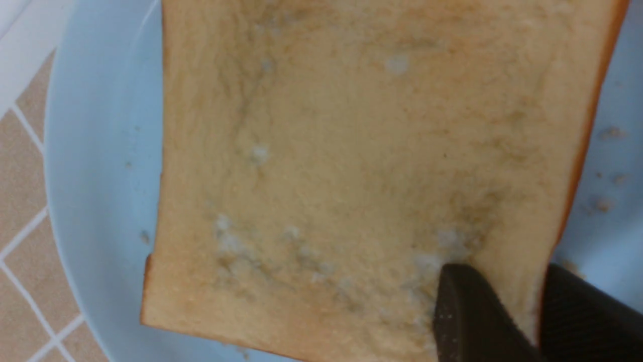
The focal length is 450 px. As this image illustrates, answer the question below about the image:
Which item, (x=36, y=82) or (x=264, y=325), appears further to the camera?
(x=36, y=82)

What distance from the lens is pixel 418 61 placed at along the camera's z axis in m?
0.102

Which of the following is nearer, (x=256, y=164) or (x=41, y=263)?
(x=256, y=164)

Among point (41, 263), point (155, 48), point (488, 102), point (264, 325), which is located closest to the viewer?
point (488, 102)

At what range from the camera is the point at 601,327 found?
8.9cm

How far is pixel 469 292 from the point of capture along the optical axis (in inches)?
3.93

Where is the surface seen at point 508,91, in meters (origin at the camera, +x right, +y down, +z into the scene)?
(0.040, -0.021, 0.098)

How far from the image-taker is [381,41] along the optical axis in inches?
4.06

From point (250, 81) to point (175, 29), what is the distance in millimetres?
24

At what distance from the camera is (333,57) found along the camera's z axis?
0.107 metres

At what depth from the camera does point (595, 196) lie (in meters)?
0.116

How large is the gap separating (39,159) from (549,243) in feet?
0.554

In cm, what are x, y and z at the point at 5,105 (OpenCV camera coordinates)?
(-11.7, -3.0, 16.7)

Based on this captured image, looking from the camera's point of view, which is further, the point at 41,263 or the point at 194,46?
the point at 41,263

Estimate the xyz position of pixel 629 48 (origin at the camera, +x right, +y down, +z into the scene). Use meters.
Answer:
(0.071, -0.032, 0.105)

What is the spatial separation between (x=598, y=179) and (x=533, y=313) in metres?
0.039

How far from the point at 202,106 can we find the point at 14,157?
0.099 metres

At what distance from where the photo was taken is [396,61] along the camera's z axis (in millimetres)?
103

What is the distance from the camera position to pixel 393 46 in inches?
4.03

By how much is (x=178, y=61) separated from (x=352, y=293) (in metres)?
0.074

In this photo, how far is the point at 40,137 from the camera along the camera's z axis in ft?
0.542

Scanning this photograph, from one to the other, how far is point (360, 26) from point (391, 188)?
38 millimetres

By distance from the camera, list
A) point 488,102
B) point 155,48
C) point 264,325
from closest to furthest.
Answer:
point 488,102 < point 264,325 < point 155,48
